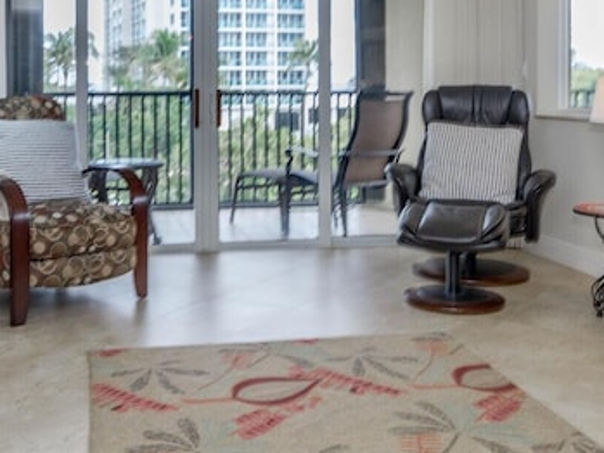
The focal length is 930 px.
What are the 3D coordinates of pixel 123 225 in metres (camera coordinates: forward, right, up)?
(4.51, -0.84, 0.01)

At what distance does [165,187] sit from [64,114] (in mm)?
969

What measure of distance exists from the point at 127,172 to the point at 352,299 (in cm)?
133

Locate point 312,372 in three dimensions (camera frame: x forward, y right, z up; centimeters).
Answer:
(346, 4, -53)

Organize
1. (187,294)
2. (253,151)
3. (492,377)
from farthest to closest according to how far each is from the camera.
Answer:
(253,151), (187,294), (492,377)

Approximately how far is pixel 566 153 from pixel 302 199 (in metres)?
1.78

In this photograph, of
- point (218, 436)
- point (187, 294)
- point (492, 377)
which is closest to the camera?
point (218, 436)

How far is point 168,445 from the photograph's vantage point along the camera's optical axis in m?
2.78

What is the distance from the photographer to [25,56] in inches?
230

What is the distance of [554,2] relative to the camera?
5.83 metres

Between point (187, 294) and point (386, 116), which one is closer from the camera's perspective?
point (187, 294)

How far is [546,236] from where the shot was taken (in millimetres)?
5908

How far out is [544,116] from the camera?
584cm

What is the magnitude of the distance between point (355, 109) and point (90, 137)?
1.72 meters

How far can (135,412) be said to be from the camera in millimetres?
3063

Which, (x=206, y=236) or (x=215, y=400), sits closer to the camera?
(x=215, y=400)

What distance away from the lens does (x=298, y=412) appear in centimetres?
303

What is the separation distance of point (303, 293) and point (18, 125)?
1.72 m

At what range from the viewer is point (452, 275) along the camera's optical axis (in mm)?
4489

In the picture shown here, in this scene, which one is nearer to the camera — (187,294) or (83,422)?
(83,422)

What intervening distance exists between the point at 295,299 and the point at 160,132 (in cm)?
188

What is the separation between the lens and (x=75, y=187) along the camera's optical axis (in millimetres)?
5006

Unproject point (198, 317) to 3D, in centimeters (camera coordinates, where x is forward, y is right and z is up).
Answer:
(436, -47, -42)
